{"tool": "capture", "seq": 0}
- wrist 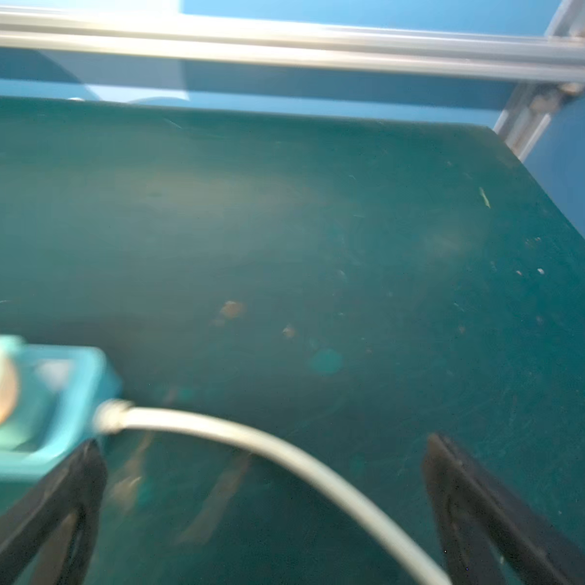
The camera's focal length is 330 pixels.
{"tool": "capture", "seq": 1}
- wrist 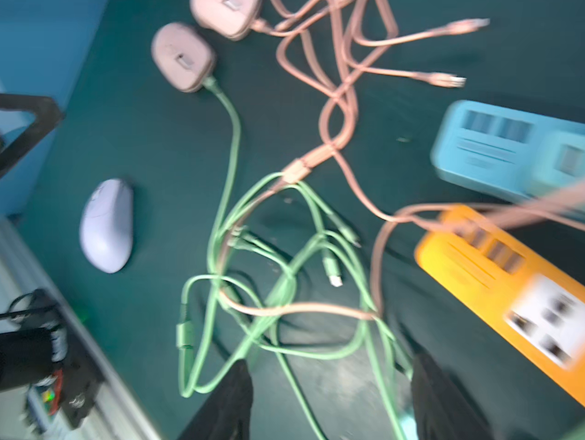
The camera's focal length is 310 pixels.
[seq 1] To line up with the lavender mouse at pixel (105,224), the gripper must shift left.
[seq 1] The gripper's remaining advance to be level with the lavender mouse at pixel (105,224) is 27 cm.
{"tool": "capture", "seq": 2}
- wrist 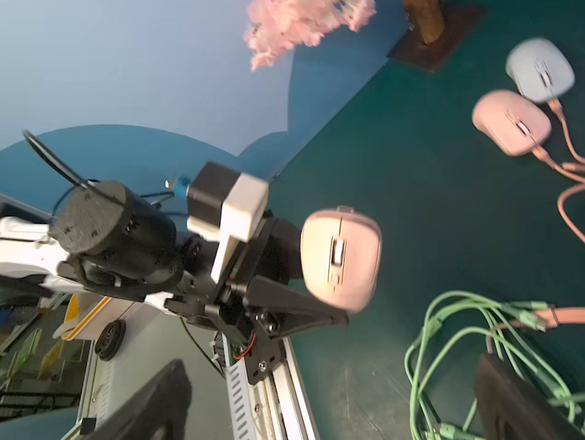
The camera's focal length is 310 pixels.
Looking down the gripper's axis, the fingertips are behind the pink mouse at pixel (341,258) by 11 cm.
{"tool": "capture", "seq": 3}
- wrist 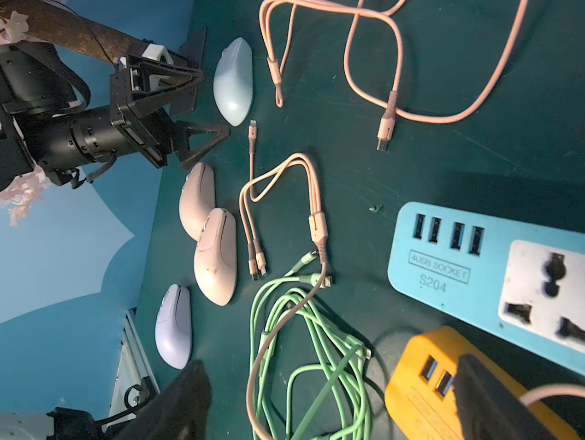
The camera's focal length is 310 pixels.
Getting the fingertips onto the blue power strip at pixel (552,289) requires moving 9 cm right, 0 cm up and 4 cm forward.
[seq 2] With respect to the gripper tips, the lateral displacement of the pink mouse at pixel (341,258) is 1 cm right.
